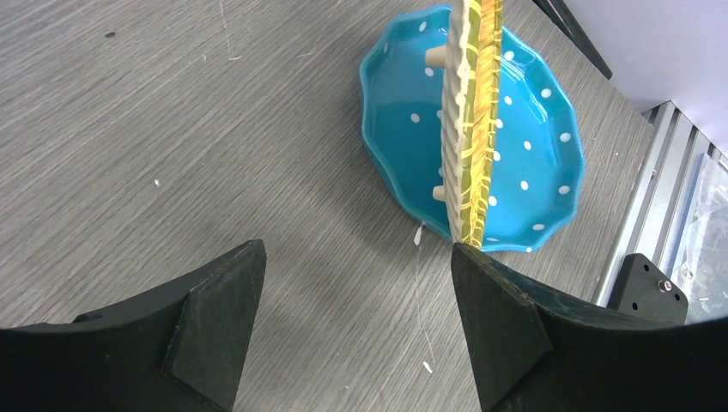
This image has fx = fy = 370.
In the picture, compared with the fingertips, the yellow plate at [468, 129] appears higher.
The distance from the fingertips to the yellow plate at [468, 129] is 64mm.
